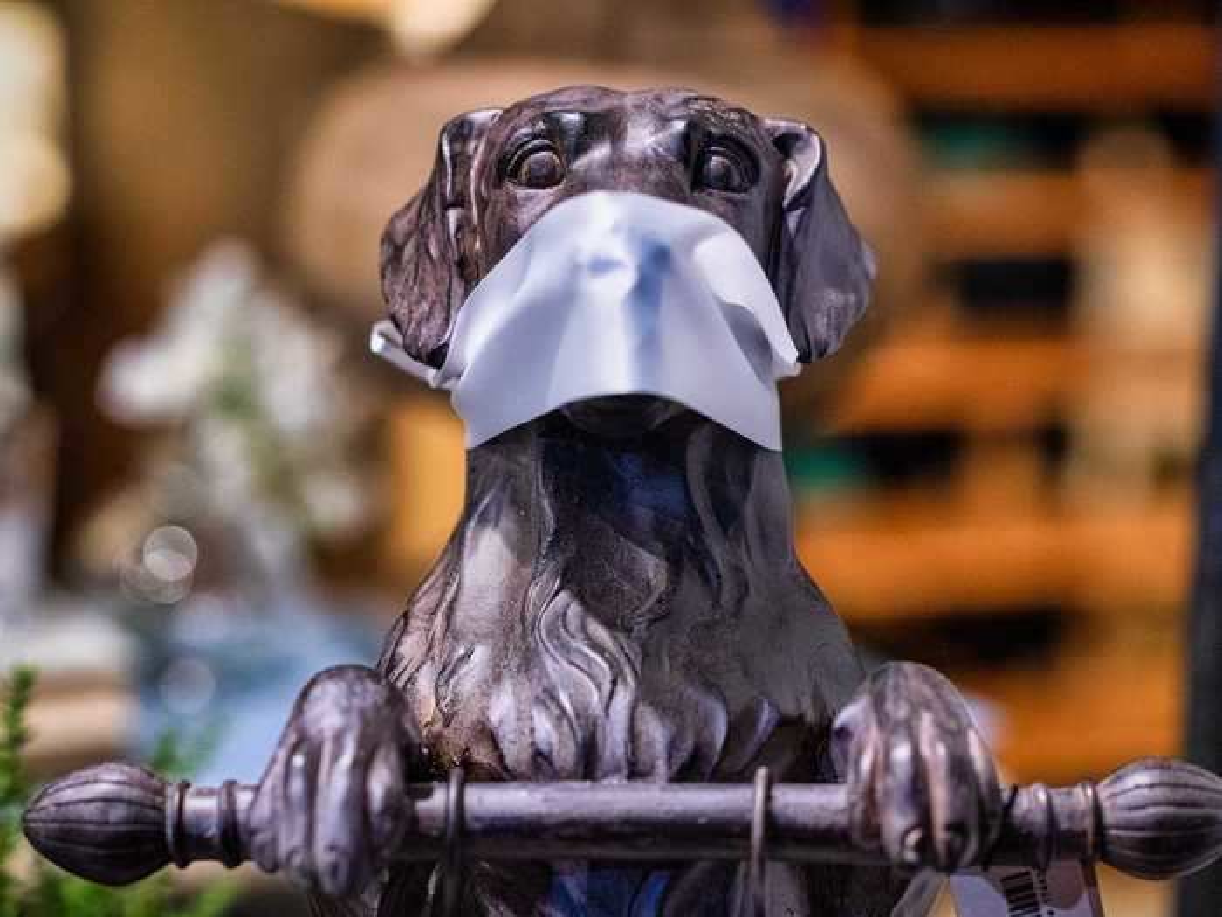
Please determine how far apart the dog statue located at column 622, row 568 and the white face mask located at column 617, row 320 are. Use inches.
~3.5 inches
